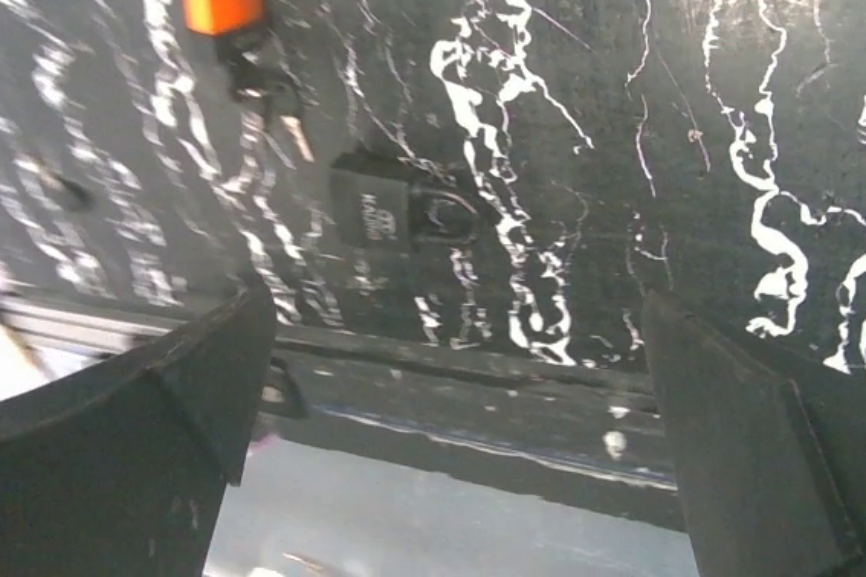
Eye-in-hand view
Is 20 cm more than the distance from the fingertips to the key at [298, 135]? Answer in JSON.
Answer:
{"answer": false}
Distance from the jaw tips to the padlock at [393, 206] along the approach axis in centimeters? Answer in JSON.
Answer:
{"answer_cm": 15.8}
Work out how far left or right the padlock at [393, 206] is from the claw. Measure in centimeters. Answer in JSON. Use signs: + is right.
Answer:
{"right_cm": -3.1}
